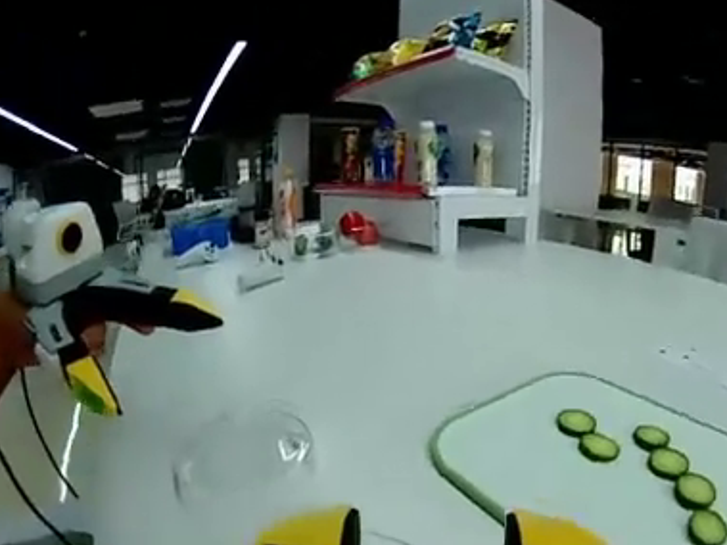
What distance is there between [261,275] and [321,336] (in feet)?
1.029

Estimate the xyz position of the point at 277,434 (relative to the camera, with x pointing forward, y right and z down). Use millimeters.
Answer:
(310, -75, 130)

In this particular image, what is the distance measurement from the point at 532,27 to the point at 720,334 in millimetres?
1036

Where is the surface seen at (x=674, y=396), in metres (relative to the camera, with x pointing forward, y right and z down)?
(0.299, 0.304, 0.117)

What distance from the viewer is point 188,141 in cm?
599.7

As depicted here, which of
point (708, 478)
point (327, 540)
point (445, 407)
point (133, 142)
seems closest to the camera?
point (327, 540)

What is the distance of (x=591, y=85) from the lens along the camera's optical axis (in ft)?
9.160

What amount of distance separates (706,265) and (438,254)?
0.745 metres

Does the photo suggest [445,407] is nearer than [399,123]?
Yes

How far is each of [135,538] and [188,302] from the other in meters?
0.186

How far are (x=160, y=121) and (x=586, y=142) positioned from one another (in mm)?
6138

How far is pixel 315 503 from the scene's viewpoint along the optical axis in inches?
9.10

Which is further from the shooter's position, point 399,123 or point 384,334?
point 399,123

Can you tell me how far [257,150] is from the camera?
6537mm

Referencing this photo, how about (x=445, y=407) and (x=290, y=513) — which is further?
(x=445, y=407)

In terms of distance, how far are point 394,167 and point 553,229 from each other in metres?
2.026

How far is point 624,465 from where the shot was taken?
21.9 cm

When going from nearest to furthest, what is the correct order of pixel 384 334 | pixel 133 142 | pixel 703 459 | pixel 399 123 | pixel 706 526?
pixel 706 526 → pixel 703 459 → pixel 384 334 → pixel 399 123 → pixel 133 142

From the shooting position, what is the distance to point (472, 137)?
122.0 cm

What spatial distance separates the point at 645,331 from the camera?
464 millimetres

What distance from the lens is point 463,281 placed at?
74.2 centimetres

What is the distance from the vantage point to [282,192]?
4.440ft

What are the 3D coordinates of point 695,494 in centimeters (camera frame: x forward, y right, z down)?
(16.5, 21.0, 14.1)
